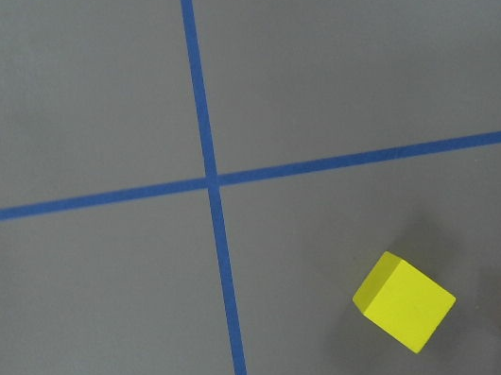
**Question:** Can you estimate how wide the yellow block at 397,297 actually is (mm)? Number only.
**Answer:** 63

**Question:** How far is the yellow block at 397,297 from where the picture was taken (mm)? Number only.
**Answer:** 327

